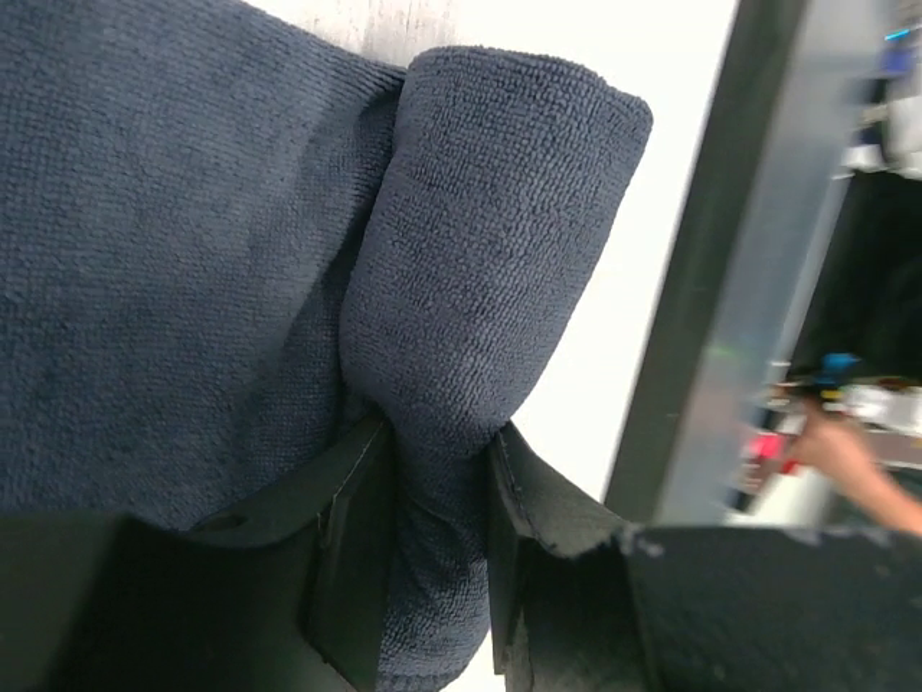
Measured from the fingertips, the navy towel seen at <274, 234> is 63 mm away.
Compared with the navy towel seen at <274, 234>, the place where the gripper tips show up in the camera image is lower.
